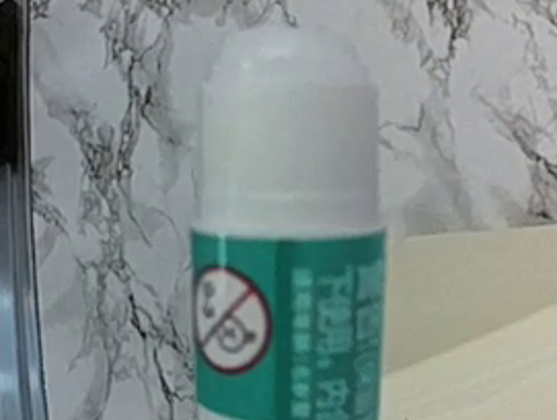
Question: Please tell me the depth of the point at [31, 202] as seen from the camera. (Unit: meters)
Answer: 0.476 metres

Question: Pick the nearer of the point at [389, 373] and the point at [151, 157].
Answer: the point at [389, 373]

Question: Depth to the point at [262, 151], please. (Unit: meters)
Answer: 0.061 metres

